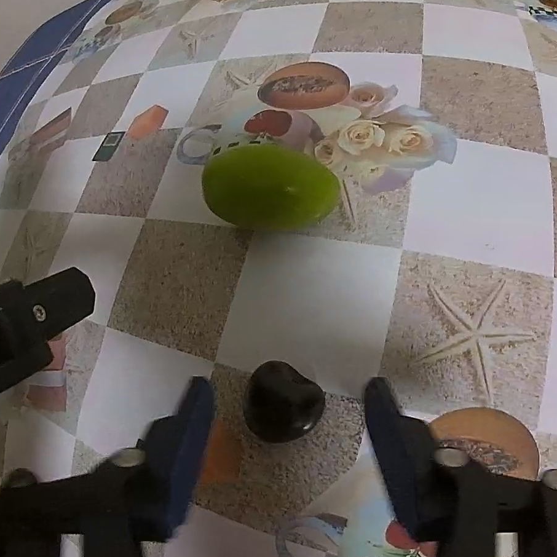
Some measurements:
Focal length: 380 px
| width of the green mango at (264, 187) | 1.4 in |
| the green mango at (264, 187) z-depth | 5.6 in |
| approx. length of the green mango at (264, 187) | 2.2 in |
